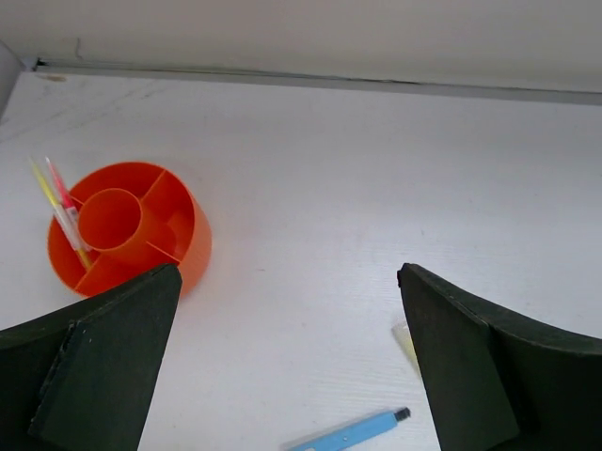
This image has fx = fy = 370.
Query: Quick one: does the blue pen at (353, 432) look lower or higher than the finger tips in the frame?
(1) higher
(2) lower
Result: (2)
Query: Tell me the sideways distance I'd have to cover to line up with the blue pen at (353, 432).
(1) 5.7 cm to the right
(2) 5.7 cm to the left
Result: (1)
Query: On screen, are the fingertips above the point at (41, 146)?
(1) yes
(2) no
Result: (2)
